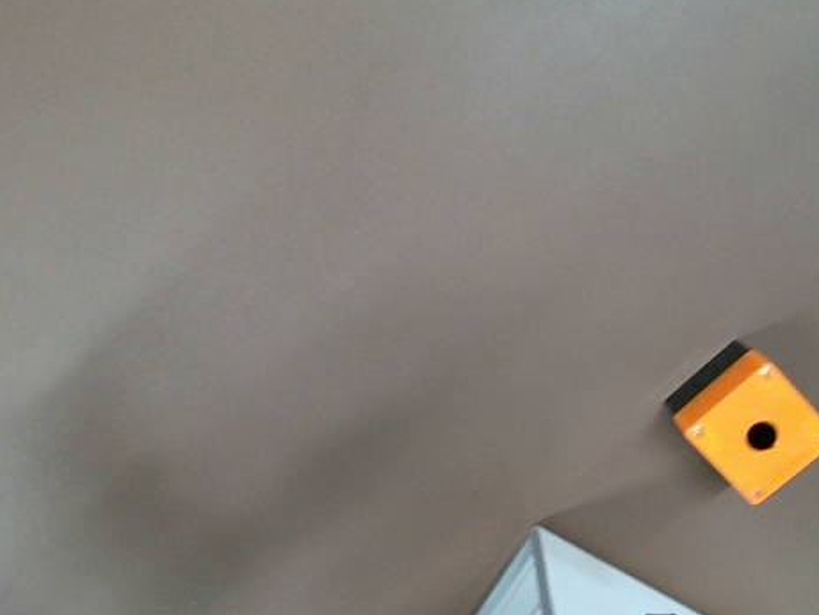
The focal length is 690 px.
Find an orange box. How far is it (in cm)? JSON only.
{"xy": [741, 412], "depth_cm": 45.5}
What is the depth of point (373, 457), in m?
0.536
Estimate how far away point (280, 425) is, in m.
0.530
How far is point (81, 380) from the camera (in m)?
0.521
